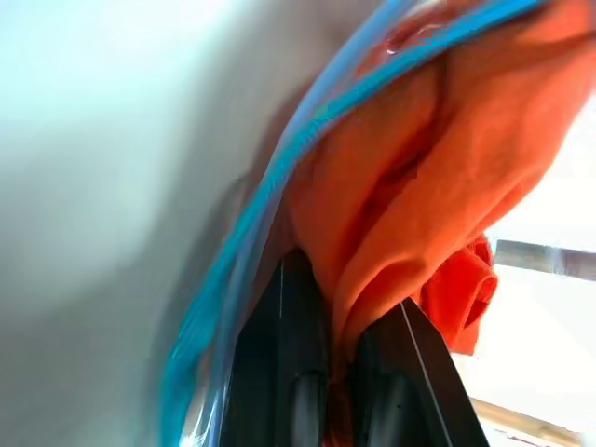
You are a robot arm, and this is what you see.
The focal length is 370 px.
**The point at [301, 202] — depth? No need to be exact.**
8cm

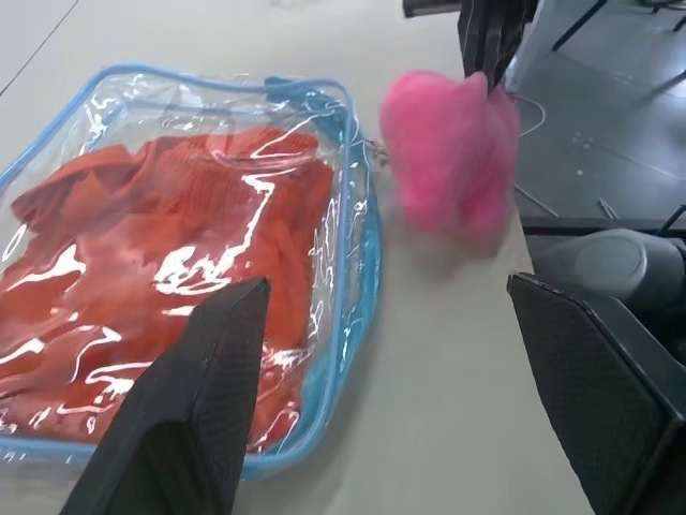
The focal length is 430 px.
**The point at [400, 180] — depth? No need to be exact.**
26cm

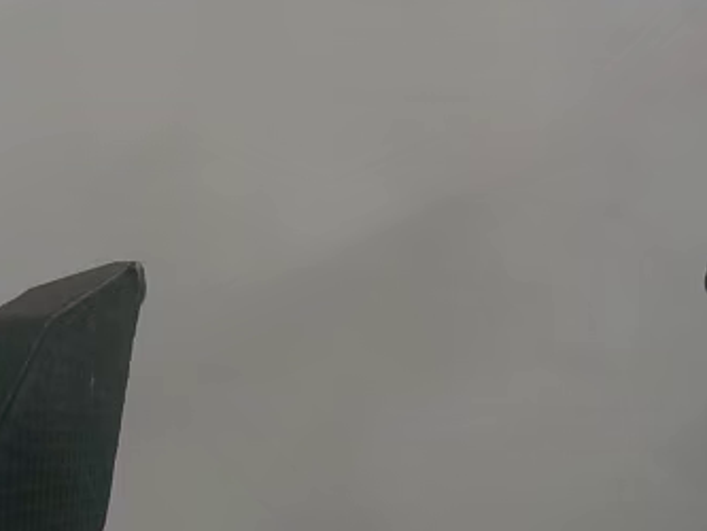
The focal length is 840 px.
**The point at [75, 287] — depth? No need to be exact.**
9cm

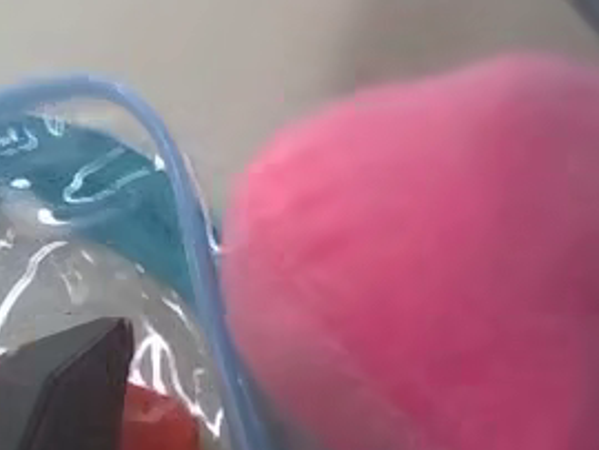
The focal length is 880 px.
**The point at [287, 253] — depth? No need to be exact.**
9cm

